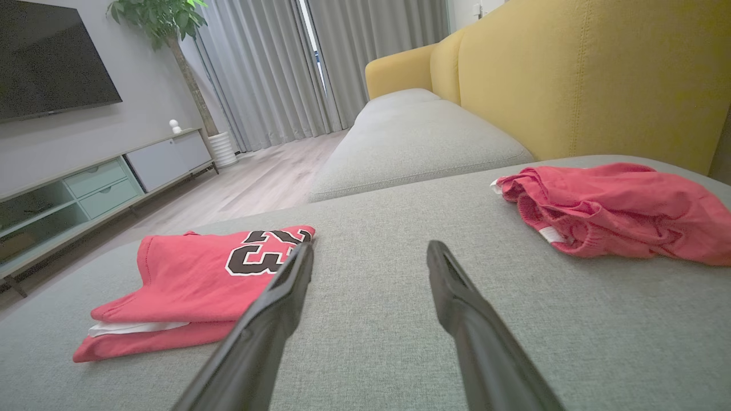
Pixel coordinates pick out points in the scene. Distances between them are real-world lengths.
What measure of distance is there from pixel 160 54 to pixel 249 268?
3769mm

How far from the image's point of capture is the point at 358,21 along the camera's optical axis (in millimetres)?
3138

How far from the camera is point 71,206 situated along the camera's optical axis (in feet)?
5.500

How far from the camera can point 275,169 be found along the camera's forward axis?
2.534m

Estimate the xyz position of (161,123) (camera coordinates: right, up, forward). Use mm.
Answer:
(-2033, 1045, 2755)

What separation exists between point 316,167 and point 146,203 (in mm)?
1687

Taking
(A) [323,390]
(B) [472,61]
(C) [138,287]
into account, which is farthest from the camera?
(B) [472,61]

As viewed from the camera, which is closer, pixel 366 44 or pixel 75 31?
pixel 75 31

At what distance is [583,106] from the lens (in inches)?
20.06

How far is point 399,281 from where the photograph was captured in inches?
10.03

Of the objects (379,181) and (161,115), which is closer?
(379,181)

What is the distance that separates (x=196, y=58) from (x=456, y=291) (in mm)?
4499

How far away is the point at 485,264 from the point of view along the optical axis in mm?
251

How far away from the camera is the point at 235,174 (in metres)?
2.761

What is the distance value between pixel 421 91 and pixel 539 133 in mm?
1663

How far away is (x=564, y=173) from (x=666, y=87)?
45.0 centimetres

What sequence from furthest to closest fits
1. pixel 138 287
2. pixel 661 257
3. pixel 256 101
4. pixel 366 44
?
pixel 256 101 → pixel 366 44 → pixel 138 287 → pixel 661 257

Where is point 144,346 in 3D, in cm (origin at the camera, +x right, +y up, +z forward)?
(-20.2, -10.8, 25.1)

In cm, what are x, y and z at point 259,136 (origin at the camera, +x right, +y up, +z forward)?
(-147.0, 126.8, 388.2)

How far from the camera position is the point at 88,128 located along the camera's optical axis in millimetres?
2061

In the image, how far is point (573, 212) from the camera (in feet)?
0.707

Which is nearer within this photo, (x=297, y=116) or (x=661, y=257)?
(x=661, y=257)

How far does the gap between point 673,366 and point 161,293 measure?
16.23 inches
